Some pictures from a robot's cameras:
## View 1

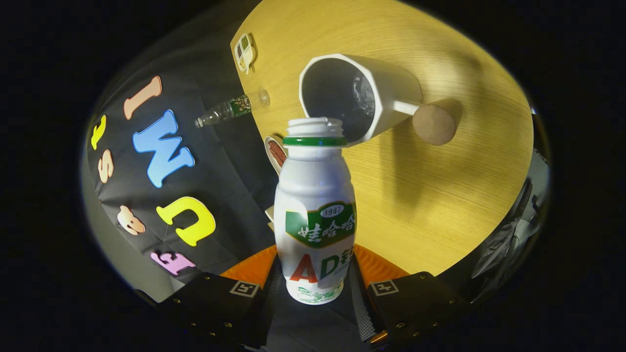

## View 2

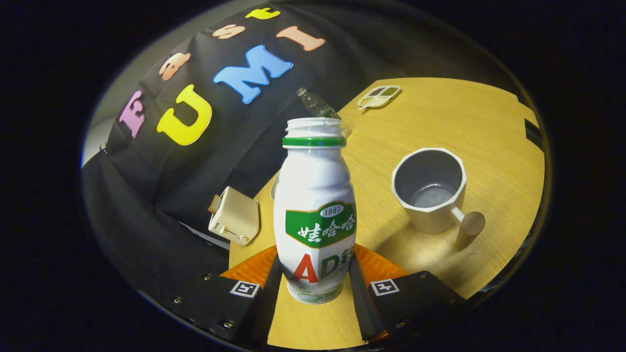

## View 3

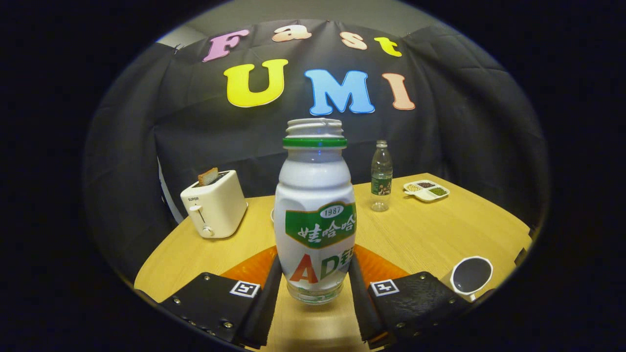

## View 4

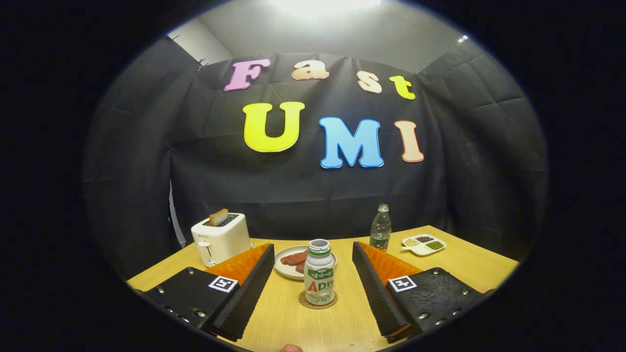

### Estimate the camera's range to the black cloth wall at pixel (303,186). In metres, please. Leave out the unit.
0.702

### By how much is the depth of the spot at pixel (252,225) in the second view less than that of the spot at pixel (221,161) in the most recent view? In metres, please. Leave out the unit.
0.188

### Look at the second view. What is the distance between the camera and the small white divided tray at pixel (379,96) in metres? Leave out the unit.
0.481

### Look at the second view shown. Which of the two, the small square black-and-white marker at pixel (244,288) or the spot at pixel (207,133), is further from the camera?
spot at pixel (207,133)

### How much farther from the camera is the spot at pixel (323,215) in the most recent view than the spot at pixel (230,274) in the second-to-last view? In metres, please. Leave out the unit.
0.634

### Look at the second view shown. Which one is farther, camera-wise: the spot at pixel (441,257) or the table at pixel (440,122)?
table at pixel (440,122)

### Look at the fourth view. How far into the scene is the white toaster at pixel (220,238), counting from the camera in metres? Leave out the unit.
0.322

